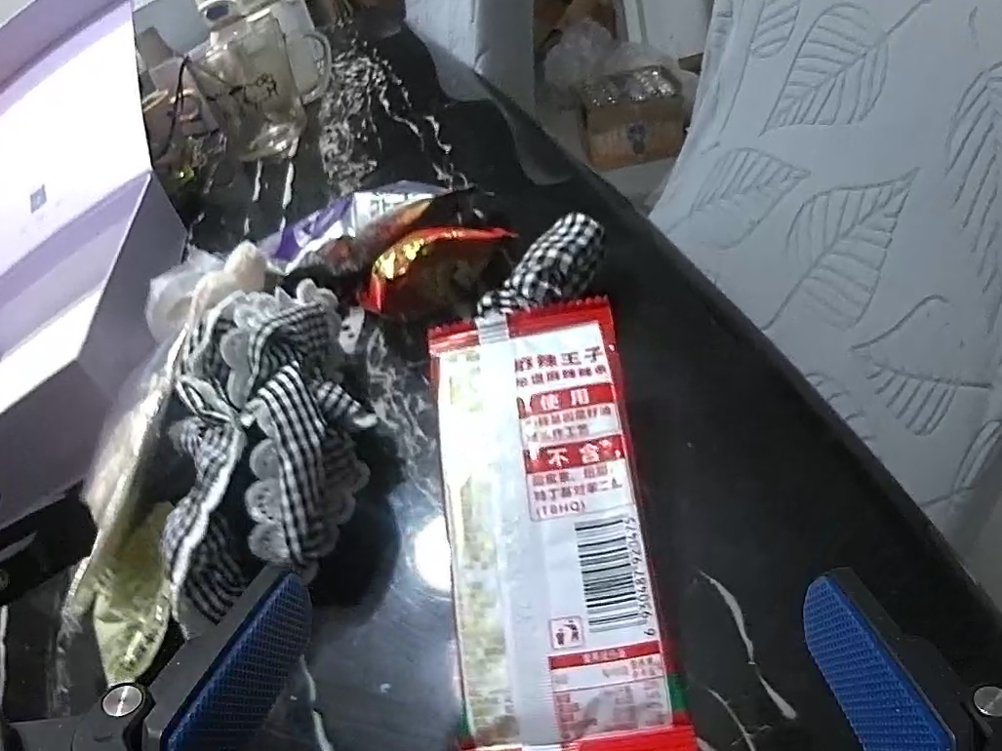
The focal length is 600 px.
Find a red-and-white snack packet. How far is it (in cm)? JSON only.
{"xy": [567, 668], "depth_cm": 13.7}
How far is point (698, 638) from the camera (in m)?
0.148
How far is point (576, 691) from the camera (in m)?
0.134
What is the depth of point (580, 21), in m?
1.897
